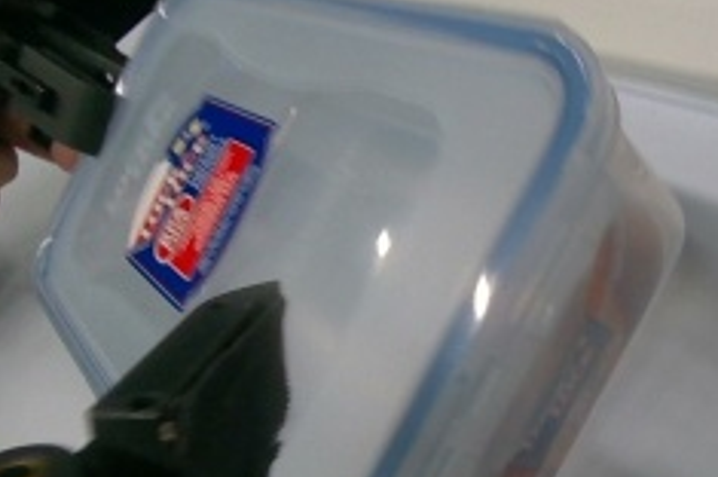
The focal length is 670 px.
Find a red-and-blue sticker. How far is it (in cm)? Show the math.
Location: (203, 181)
Opposite edges: (153, 284), (240, 109)
Span in the image = sqrt((240 - 153)^2 + (284 - 109)^2) = 195 px
Actual span ≈ 5.7 cm
Depth = focal length * actual span / span in the image = 670 * 5.7 / 195 = 19.6 cm
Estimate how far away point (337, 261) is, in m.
0.156
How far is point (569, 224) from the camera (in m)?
0.127
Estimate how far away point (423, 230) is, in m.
0.145
